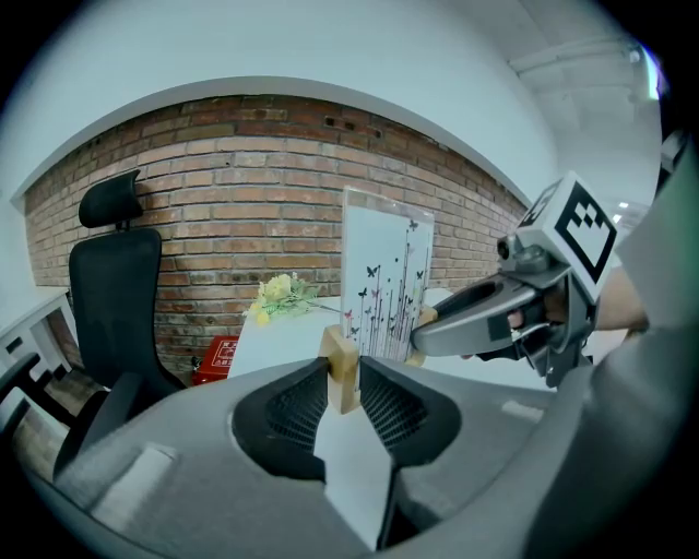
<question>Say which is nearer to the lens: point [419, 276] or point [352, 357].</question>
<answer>point [352, 357]</answer>
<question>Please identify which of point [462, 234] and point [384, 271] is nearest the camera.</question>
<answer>point [384, 271]</answer>
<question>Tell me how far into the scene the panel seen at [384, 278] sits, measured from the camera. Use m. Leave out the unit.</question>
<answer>0.11</answer>
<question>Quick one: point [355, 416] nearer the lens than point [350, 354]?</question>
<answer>no</answer>
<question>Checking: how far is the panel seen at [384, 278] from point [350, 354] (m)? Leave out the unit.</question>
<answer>0.06</answer>
